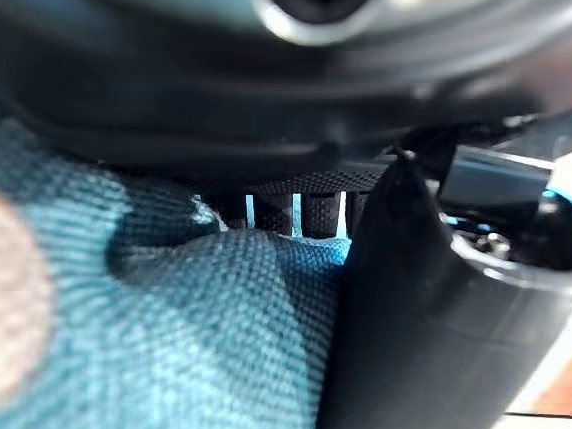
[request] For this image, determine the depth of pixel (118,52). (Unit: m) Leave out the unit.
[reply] 0.049
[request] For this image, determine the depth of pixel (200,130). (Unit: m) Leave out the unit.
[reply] 0.061
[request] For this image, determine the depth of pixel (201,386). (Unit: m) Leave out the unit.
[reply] 0.058
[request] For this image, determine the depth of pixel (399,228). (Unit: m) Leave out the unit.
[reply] 0.060
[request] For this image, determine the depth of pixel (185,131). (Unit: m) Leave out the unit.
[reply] 0.062
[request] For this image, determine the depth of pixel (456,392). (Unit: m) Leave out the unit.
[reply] 0.059
